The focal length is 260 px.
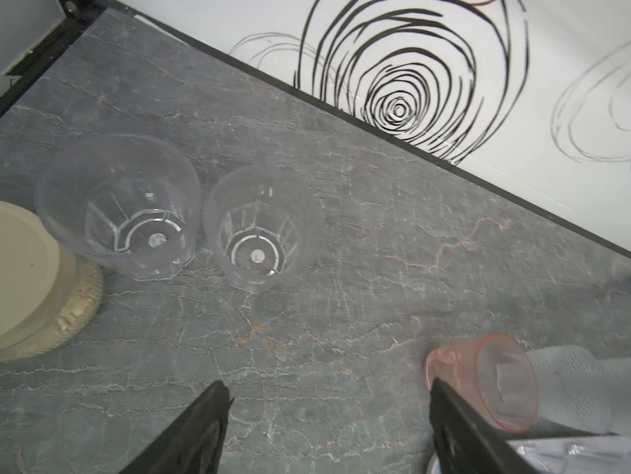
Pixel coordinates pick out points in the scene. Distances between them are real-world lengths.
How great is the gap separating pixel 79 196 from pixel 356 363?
0.849 feet

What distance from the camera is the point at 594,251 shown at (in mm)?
470

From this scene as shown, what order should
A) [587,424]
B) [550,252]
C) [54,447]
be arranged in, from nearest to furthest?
[54,447] → [587,424] → [550,252]

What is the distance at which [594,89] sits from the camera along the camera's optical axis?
0.33 metres

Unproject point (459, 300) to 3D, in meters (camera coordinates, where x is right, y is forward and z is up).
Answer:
(0.188, 0.334, -0.078)

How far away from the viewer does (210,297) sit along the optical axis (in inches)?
9.82

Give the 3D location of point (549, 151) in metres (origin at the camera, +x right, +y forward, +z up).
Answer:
(0.378, 0.407, 0.128)

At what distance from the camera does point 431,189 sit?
0.39 m

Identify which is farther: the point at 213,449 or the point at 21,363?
the point at 21,363

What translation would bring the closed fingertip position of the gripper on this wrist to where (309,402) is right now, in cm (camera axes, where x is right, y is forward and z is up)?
(-0.9, 14.9, -8.9)

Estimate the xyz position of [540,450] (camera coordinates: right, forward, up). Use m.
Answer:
(0.263, 0.290, -0.232)

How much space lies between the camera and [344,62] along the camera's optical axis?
0.37 meters

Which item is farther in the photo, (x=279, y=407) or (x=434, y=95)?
(x=434, y=95)

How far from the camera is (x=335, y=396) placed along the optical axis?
0.25 meters

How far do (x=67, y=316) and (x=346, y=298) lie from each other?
0.22 meters

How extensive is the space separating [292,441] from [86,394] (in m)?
0.16

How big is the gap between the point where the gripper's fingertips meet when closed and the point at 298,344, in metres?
0.17

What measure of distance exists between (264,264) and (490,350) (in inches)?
8.83

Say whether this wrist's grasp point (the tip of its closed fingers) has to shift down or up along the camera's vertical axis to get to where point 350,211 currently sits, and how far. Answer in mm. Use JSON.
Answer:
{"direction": "up", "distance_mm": 81}

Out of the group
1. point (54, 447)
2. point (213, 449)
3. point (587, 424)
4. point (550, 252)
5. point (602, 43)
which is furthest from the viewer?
point (550, 252)

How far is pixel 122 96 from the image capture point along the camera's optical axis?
0.967 ft

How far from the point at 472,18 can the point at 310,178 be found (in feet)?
0.84

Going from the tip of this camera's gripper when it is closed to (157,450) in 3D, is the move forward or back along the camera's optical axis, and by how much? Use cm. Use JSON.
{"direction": "back", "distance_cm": 2.8}

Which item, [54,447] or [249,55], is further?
[249,55]

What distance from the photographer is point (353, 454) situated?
0.24m

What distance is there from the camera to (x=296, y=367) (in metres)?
0.25

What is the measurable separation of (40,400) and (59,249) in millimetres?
111
